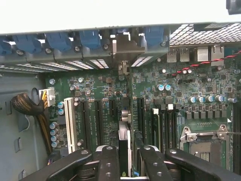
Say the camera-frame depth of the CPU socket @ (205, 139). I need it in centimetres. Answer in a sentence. The CPU socket @ (205, 139) lies at roughly 22.1 centimetres from the camera.
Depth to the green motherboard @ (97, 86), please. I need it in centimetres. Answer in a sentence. The green motherboard @ (97, 86) is at a depth of 21.5 centimetres.
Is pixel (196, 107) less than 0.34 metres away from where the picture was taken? yes
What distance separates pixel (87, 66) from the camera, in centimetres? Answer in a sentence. Pixel (87, 66) appears at a camera distance of 16.7 centimetres.
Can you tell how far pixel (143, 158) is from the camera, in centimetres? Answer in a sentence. Seen from the camera, pixel (143, 158) lies at a depth of 9.4 centimetres.
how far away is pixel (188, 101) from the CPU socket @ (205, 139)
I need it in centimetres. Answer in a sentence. The real-world distance between the CPU socket @ (205, 139) and pixel (188, 101) is approximately 6.4 centimetres.
